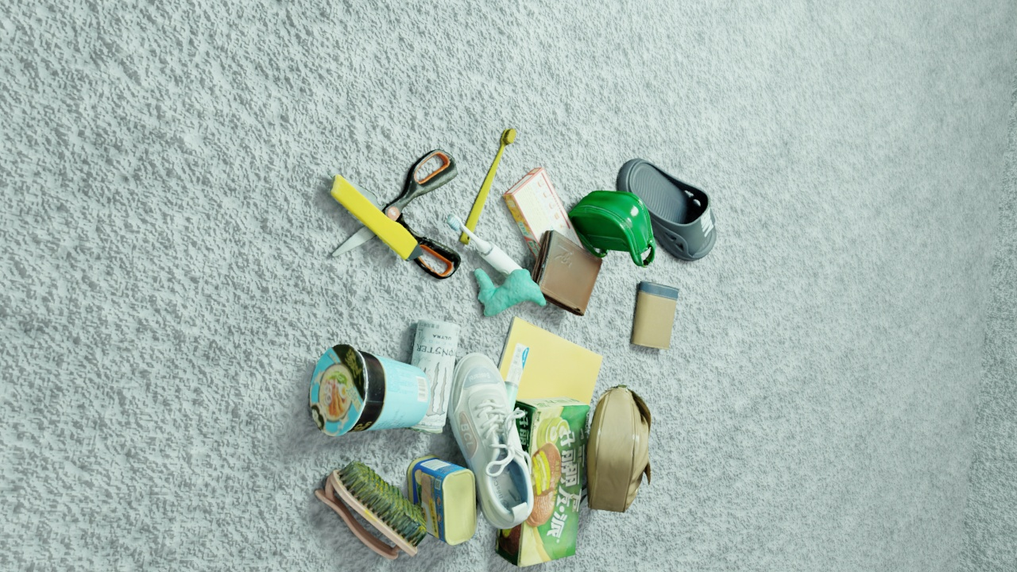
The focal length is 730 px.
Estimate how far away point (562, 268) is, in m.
1.095
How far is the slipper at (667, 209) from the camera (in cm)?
128.3
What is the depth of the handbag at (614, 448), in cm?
112.7
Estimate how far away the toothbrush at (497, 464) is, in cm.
103.0
